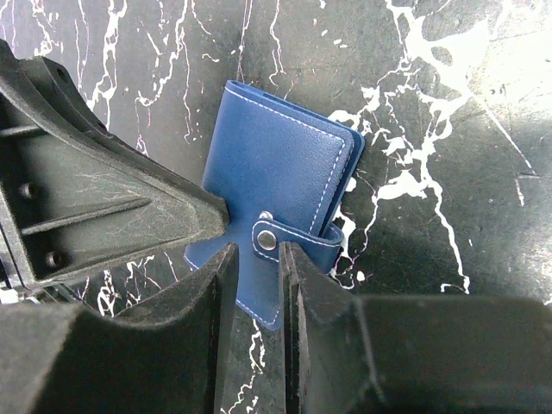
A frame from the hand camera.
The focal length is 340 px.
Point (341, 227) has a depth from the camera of 6.1 in.
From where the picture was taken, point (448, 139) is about 4.9 in away.
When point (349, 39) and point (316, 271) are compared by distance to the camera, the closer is point (316, 271).
